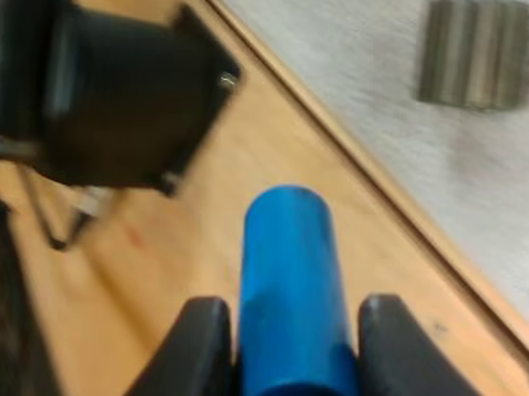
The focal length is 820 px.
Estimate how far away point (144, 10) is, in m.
0.523
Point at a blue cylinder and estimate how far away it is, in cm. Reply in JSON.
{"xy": [295, 355], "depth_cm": 9.9}
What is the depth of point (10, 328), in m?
0.596
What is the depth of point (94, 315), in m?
0.526
